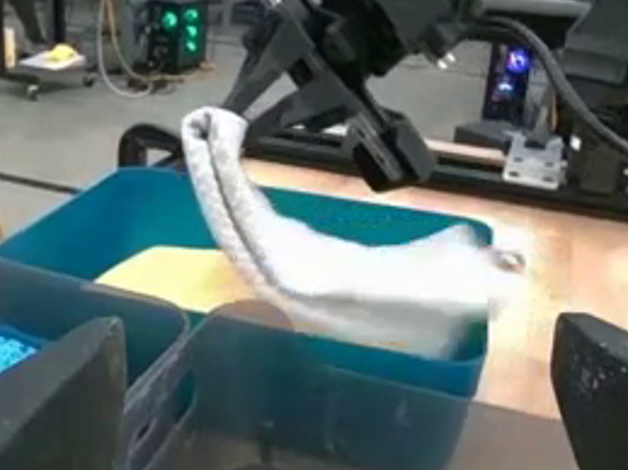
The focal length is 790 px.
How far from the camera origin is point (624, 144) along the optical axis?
707 mm

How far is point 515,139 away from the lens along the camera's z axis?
0.84m

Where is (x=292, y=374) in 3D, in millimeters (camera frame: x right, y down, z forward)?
(-10, 61, 348)

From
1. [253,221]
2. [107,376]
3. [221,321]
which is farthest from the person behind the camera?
[253,221]

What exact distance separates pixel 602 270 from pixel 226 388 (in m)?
0.37

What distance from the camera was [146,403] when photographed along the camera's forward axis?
0.931 ft

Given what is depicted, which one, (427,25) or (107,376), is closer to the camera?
(107,376)

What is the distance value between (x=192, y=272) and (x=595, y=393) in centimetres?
36.6

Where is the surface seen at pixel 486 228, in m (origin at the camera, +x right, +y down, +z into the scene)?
(0.104, -0.004, 0.491)

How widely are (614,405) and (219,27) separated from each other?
5706 mm

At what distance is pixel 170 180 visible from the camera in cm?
52.8

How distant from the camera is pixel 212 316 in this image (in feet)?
1.10

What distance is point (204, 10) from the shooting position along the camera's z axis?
4.91 metres

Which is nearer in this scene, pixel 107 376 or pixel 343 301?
pixel 107 376

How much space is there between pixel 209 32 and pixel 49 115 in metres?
1.85

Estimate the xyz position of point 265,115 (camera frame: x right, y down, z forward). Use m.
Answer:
(-0.028, -0.067, 0.434)

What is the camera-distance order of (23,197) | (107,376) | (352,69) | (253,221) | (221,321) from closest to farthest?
(107,376), (221,321), (253,221), (352,69), (23,197)

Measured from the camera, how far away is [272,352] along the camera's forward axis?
0.35 meters

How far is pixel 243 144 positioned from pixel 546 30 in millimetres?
756

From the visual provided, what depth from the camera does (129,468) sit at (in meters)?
0.28

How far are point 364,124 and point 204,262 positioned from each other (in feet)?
0.41

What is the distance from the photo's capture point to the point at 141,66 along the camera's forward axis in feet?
14.90

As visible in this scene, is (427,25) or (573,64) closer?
(427,25)
